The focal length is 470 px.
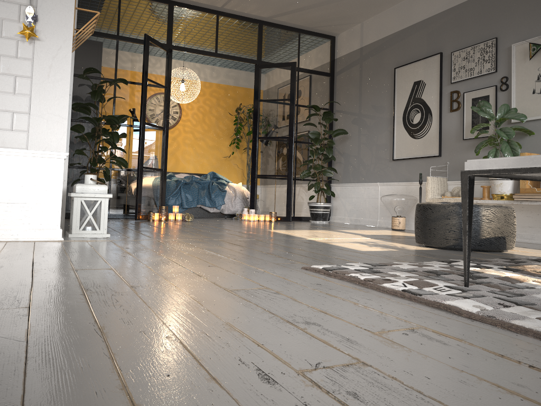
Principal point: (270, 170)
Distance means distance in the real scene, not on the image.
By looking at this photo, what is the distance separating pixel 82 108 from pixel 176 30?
177 centimetres

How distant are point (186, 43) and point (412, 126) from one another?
325cm

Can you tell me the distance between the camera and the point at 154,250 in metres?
2.78

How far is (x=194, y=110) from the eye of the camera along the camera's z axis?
927 cm

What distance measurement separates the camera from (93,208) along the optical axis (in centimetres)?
346

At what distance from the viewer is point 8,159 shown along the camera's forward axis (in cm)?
305

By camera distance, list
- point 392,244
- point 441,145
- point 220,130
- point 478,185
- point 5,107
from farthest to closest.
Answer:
point 220,130 > point 441,145 > point 478,185 > point 392,244 > point 5,107

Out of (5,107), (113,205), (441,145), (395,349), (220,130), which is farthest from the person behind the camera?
(220,130)

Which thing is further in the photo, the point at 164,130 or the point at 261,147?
the point at 261,147

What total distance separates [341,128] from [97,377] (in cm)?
671

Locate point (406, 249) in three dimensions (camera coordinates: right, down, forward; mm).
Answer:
(977, 564, 3371)

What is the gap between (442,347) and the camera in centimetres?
109

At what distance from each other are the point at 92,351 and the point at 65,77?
8.68 feet

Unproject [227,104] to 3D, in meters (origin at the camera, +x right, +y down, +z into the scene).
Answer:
(-0.87, -1.36, 9.59)

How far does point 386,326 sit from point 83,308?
2.80 feet

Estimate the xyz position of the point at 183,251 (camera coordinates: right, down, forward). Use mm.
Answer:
(-522, 482, 2806)

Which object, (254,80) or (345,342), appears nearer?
(345,342)

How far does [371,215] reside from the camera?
653 cm

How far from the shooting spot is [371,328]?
1.23 m

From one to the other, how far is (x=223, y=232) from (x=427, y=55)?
3.38 meters

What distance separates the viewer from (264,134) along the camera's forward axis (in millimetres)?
6854

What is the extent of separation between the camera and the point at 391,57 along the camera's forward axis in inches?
250

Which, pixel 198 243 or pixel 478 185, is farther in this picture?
pixel 478 185
